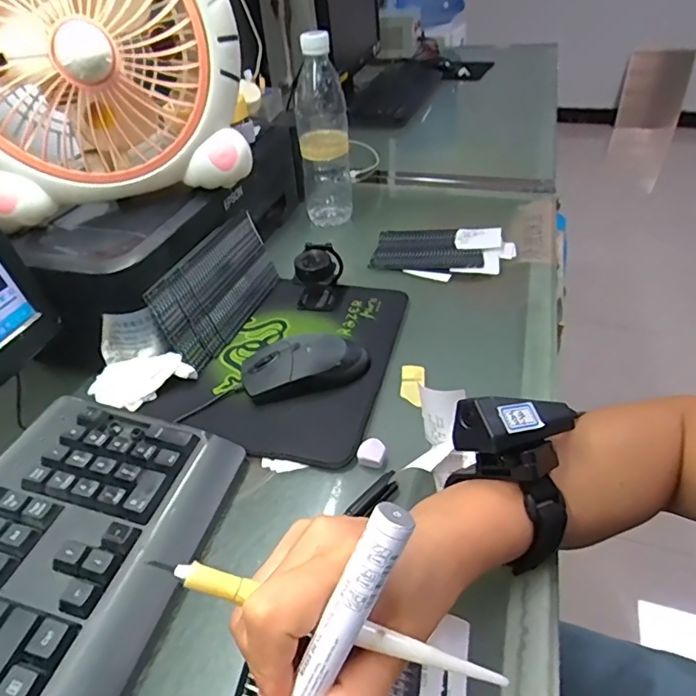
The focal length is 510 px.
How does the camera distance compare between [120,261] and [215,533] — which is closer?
[215,533]

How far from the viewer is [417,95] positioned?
144.8 cm

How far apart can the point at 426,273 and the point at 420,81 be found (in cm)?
103.7

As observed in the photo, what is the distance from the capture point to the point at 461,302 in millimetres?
559

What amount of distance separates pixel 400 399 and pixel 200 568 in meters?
0.27

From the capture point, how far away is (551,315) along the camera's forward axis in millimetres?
525

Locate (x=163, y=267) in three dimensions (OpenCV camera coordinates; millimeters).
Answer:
(-164, -71, 447)

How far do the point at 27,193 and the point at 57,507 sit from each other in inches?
10.21

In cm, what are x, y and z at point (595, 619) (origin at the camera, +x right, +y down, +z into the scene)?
(50.2, 55.0, 102.4)

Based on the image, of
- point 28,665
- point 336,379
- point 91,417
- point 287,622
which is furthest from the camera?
point 336,379

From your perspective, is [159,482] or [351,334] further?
[351,334]

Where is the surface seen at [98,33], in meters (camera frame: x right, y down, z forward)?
(-0.186, -0.234, 0.377)

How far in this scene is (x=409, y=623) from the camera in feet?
0.69

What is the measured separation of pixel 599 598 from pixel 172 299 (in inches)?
40.67

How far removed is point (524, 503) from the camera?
0.28 meters

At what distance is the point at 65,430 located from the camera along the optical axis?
0.38 meters

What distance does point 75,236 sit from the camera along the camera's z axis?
441 millimetres

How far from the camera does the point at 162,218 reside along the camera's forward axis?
0.46m

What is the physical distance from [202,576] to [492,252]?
0.53m

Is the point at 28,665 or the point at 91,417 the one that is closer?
the point at 28,665

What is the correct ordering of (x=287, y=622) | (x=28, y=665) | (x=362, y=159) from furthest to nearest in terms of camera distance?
(x=362, y=159) > (x=28, y=665) > (x=287, y=622)

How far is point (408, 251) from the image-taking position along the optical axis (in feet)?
2.10

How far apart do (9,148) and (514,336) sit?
1.550 ft
